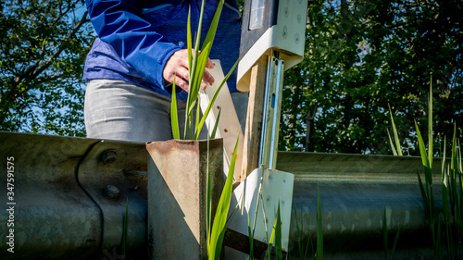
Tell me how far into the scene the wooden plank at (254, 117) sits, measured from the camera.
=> ~150.2 cm.
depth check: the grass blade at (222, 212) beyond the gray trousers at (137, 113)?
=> No.
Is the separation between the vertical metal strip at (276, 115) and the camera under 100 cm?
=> No.
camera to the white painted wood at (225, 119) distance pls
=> ~166.8 cm.
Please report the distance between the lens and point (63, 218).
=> ~140.8 cm.
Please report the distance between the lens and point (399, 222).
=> ~182.4 cm.
